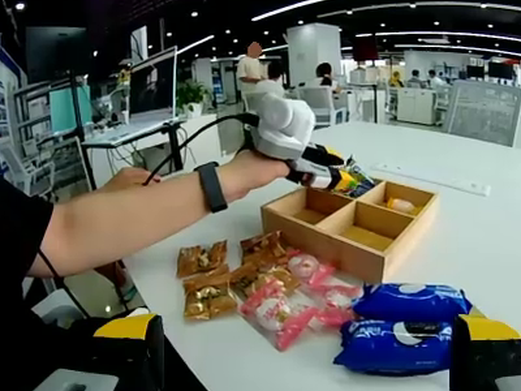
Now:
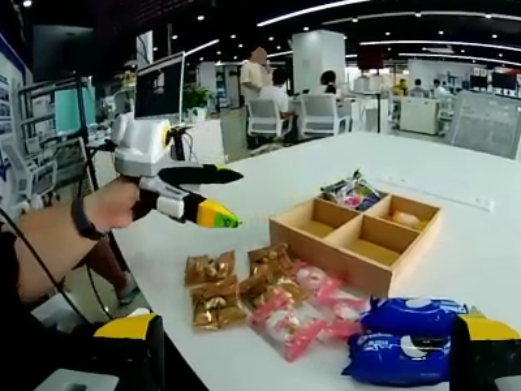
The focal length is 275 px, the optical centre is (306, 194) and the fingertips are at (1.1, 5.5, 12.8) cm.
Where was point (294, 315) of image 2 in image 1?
[285, 302]
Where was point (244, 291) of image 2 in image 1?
[235, 280]
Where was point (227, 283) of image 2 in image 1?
[218, 273]
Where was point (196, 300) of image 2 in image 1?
[187, 290]
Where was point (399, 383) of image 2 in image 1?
[393, 372]
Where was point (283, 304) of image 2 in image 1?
[274, 292]
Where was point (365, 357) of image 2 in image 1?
[357, 345]
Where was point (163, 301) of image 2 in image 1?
[156, 293]
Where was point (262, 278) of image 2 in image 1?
[253, 266]
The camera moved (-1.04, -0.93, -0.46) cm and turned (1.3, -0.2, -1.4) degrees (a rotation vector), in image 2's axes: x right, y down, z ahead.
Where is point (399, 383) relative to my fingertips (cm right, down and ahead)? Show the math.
Same point in image 1: (393, 372)
Lens distortion: too large to triangulate
Depth ≈ 18.7 cm
Right of the camera ≈ 8.0 cm
Down from the camera ≈ 16.5 cm
Offset = (right, down, depth) - fingertips = (8.0, 16.5, 18.7) - (1.1, 5.5, 12.8) = (6.9, 11.0, 5.9) cm
Is that point where the fingertips would close? no
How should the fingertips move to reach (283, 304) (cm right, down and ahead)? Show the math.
Same point in image 1: (274, 292)
Lens distortion: small
Without the rotation = (274, 292) rotated by (-1.3, 0.2, 1.4) degrees = (272, 298)
Shift in x = 272 - 283 = -11 px
Pixels from centre = 272 - 306 = -34 px
Depth = (focal length × move right - pixels from centre × move ahead) / shift = (275 × (-1.04) - (-34) × (-0.46)) / (-11) = (-286 - 15.64) / (-11) = -301.64 / (-11) = 27.4 cm
Right of the camera ≈ -2.5 cm
Down from the camera ≈ 11.7 cm
Offset = (right, down, depth) - fingertips = (-2.5, 11.7, 27.4) - (1.1, 5.5, 12.8) = (-3.6, 6.2, 14.6) cm
Is that point where the fingertips would close? no
